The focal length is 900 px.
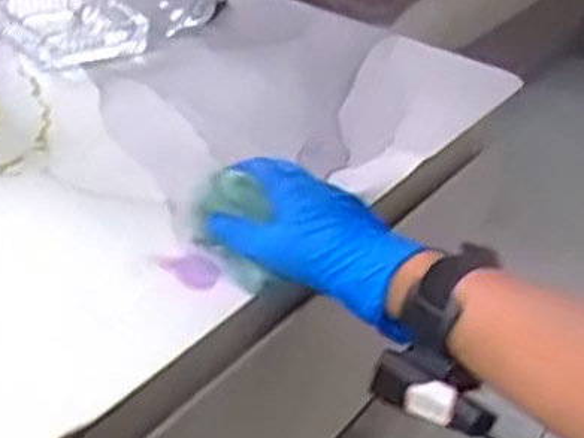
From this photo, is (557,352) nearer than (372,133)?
Yes

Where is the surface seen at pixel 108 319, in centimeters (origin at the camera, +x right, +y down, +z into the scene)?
(-11.7, 6.3, 57.2)

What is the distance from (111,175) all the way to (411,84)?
47.6 cm

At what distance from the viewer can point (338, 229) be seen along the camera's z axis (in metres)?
0.564

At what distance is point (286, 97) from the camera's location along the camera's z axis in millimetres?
857

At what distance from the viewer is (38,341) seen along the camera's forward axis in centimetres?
55.2

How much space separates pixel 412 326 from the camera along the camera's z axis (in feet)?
1.695

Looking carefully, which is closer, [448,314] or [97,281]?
[448,314]

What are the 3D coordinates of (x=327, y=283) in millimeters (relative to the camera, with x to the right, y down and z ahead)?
(22, 39, 546)

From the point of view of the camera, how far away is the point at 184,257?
621mm

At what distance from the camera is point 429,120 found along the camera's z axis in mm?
1116

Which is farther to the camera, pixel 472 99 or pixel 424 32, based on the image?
pixel 424 32

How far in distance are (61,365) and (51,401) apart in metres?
0.022

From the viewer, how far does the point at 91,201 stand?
66.0 cm

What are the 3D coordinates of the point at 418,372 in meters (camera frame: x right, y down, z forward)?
(0.072, 0.087, 0.511)

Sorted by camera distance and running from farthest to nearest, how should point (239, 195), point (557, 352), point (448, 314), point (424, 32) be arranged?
point (424, 32) > point (239, 195) > point (448, 314) > point (557, 352)

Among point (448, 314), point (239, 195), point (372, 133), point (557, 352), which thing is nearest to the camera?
point (557, 352)

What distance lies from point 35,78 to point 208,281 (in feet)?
1.222

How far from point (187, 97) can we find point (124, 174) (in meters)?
0.159

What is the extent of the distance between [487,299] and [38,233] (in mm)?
313

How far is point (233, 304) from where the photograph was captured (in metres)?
0.592

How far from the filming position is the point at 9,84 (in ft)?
2.887

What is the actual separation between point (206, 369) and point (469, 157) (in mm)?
577
